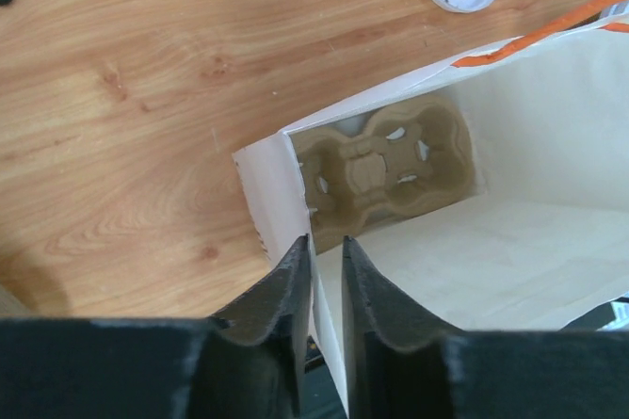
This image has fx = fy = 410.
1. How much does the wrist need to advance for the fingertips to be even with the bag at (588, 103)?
121 mm.
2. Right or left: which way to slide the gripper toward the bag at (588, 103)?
Right.
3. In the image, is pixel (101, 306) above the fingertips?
No.
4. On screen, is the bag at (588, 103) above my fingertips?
Yes.
